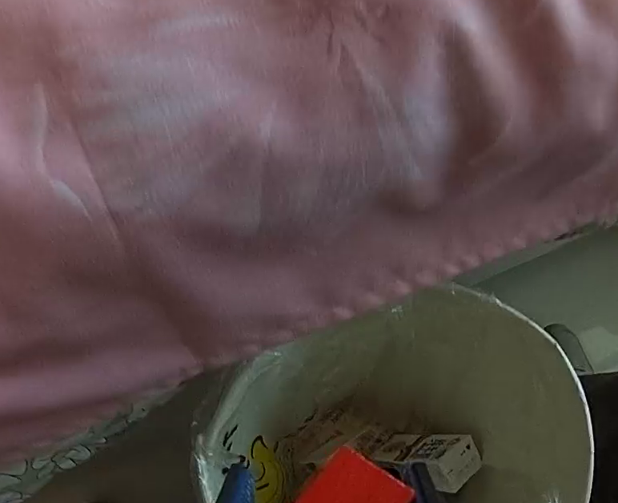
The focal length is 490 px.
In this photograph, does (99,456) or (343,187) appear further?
(99,456)

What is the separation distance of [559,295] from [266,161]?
2.025 feet

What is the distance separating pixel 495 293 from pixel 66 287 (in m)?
0.592

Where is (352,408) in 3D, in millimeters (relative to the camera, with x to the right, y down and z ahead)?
(48, 172, 519)

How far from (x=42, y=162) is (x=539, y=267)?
26.15 inches

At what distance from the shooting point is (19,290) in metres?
0.111

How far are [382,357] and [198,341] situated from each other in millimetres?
254

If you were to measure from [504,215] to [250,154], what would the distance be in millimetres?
121

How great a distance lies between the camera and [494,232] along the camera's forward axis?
0.202 m

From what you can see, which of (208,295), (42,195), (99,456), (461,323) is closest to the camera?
(42,195)

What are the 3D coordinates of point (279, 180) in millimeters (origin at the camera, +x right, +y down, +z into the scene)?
(-8, -19, 130)

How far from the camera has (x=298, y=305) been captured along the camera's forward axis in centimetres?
17.9

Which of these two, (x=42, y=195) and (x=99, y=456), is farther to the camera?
(x=99, y=456)

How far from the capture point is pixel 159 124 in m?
0.109

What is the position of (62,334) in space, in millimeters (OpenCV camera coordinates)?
(-71, 21, 127)

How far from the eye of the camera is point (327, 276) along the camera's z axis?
0.175m

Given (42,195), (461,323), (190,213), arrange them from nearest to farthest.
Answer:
(42,195) < (190,213) < (461,323)

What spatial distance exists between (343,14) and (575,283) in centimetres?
64.3

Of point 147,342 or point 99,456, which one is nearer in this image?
point 147,342

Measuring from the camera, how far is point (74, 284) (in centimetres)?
11.9

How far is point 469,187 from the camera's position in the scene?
6.70 inches

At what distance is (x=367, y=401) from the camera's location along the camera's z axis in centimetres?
50.0

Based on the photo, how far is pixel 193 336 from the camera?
160mm
